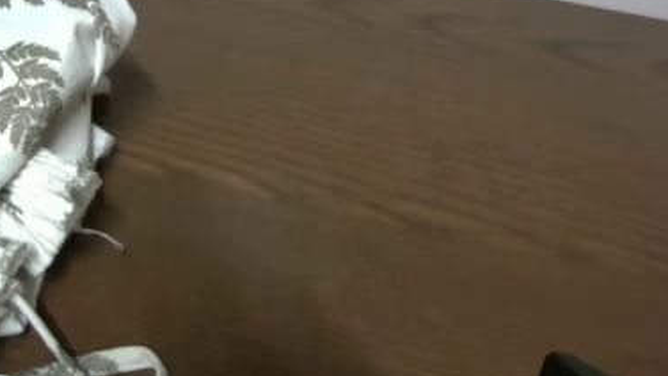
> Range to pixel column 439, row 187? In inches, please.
14.1 inches
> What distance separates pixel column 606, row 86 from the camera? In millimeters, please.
487 millimeters
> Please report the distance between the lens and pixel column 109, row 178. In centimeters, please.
30.7 centimeters
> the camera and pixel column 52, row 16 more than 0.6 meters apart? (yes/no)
no
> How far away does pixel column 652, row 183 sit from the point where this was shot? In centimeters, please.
40.3 centimeters
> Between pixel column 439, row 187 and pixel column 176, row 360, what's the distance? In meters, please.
0.189 meters
